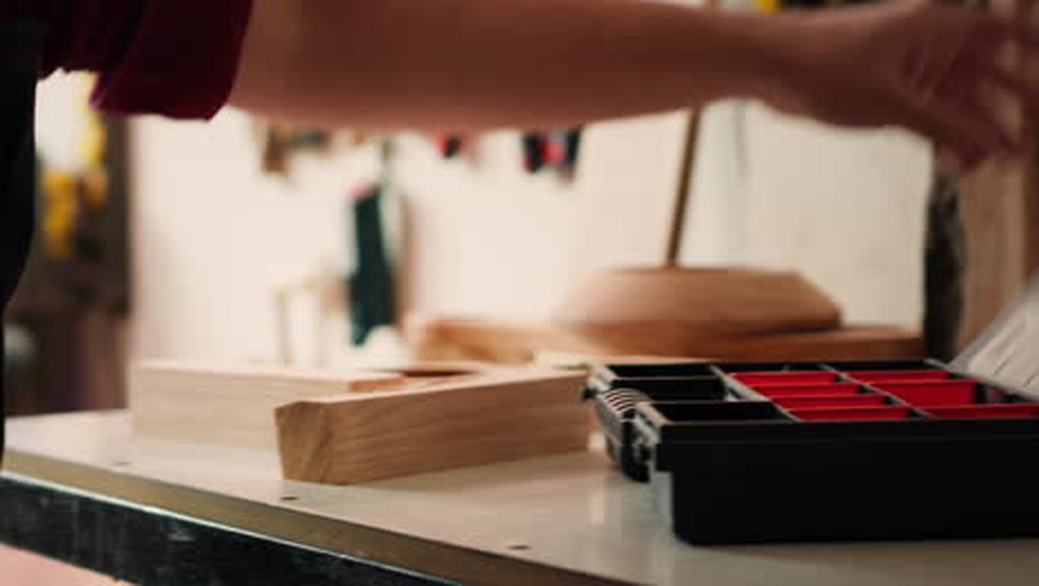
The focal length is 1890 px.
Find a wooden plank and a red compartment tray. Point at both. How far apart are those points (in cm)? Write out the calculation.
Wooden plank: pixel (638, 342), depth ≈ 155.3 cm
Red compartment tray: pixel (853, 413), depth ≈ 111.6 cm
Offset in the image plane ≈ 10.4 cm
Depth offset = 155.3 - 111.6 = 43.7 cm
Distance = √(offset in the image plane² + depth offset²) = √(10.4² + 43.7²) = 44.9 cm
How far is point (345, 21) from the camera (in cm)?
135.3
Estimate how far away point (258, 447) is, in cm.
134.8
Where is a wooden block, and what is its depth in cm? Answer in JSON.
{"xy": [434, 427], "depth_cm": 126.9}
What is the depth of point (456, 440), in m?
1.28
